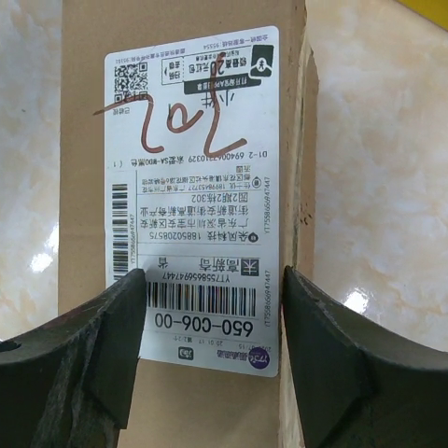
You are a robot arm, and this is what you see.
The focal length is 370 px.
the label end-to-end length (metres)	0.128
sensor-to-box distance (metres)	0.146
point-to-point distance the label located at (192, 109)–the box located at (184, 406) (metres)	0.118
